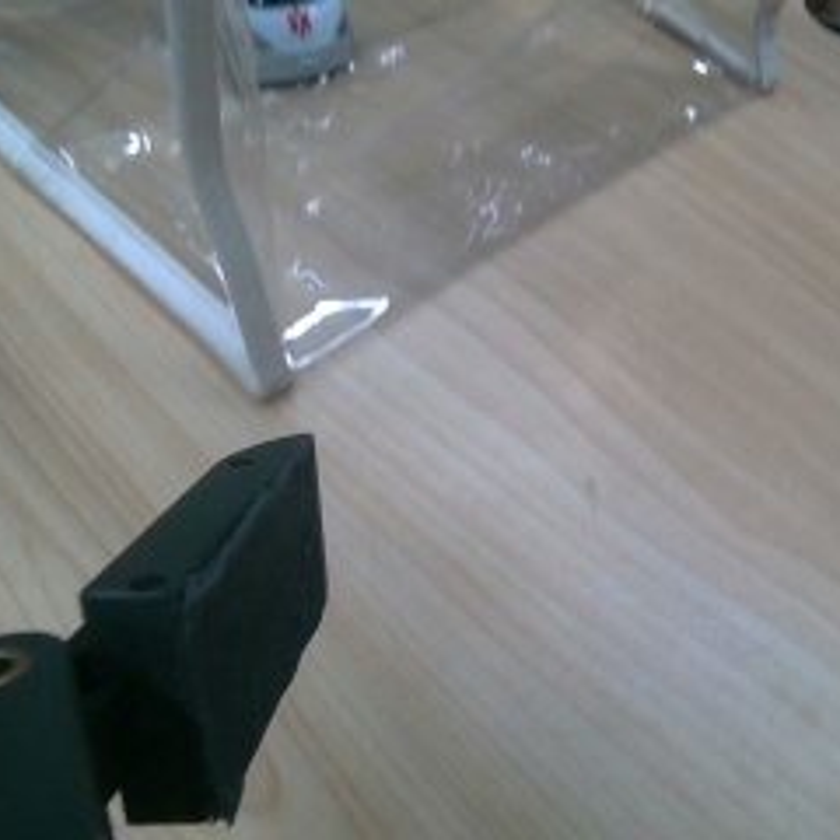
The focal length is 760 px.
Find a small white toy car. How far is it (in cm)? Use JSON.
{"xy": [306, 57], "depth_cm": 25.2}
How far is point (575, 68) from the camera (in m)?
0.299
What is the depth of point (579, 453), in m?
0.208
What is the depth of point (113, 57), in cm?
25.5
